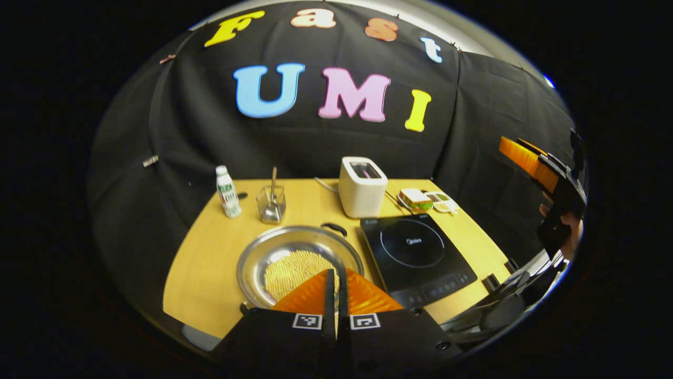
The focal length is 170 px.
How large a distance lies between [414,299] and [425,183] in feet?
2.50

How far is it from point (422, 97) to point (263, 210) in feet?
3.42

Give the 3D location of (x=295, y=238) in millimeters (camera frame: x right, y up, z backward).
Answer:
(-111, -129, -403)

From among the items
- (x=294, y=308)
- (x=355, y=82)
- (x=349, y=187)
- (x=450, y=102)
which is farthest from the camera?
(x=450, y=102)

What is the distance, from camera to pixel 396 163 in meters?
1.02

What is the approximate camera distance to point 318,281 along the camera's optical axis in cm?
11.2

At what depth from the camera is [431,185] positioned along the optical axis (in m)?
0.86

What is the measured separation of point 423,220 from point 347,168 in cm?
32.9

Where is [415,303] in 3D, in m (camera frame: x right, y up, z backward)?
(0.151, -0.253, -0.246)

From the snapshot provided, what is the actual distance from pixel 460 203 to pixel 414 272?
3.377 feet

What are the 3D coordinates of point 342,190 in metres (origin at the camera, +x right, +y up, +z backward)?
(0.008, 0.012, -0.670)

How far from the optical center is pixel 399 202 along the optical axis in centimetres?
67.5

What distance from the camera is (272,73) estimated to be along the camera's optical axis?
54.4 cm

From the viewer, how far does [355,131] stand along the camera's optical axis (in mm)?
838

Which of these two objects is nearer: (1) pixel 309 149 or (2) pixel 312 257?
(2) pixel 312 257

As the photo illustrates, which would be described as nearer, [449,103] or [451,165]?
[449,103]

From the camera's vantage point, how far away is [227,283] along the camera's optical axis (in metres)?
0.29

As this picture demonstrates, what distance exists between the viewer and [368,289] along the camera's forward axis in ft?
0.33

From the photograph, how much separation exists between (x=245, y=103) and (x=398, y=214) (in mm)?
867

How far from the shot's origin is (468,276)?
283 mm

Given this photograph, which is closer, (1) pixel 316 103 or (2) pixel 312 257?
(2) pixel 312 257

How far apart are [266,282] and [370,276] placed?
0.835ft

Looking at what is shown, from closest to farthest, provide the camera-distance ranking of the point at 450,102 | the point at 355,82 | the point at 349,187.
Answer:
the point at 349,187, the point at 355,82, the point at 450,102
